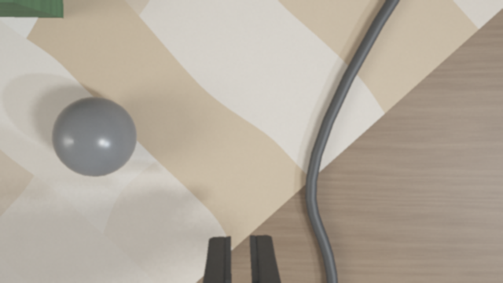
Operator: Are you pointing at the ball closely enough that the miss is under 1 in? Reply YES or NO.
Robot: NO
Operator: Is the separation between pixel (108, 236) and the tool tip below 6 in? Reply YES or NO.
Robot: YES
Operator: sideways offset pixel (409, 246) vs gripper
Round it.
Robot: Right: 3 in
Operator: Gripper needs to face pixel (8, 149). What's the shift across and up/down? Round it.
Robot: Left: 5 in, then up: 0 in
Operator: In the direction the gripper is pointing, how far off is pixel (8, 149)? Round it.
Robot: 3 in
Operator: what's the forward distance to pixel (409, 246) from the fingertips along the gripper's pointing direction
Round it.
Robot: 1 in
